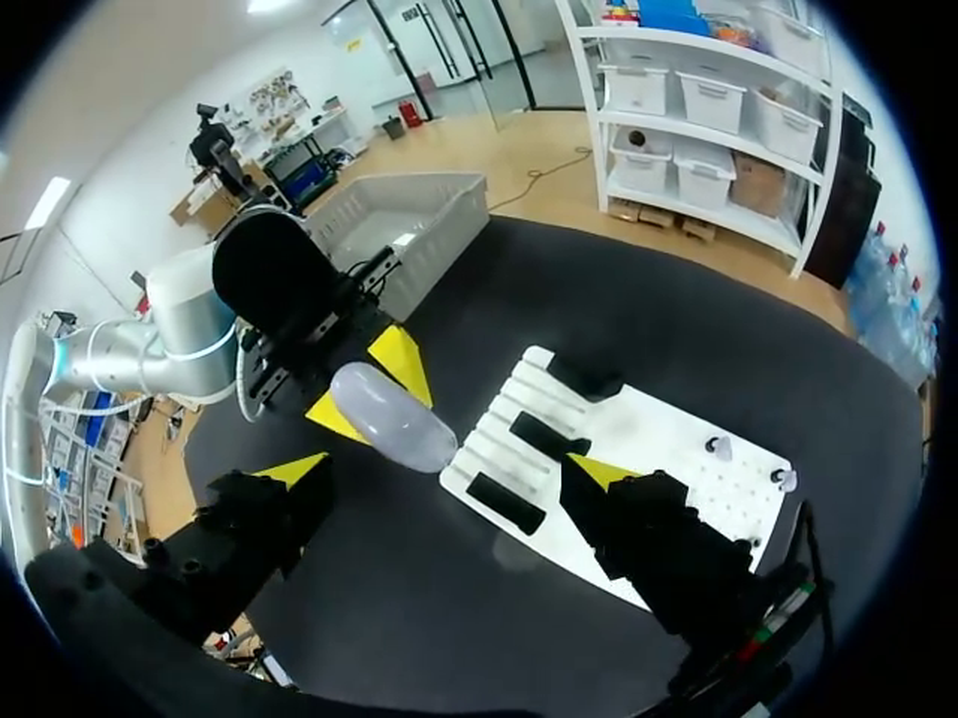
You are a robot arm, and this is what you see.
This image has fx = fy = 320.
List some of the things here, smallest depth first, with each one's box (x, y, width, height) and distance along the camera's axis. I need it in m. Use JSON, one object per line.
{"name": "white plastic rack board", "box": [440, 347, 352, 263], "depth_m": 0.240}
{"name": "white storage box", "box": [304, 172, 185, 150], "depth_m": 0.519}
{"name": "white storage box", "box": [611, 127, 61, 66], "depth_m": 1.097}
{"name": "cardboard box", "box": [681, 217, 36, 27], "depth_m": 1.109}
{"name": "cardboard box", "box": [608, 199, 31, 24], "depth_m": 1.398}
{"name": "red trash can", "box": [398, 100, 26, 29], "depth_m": 3.351}

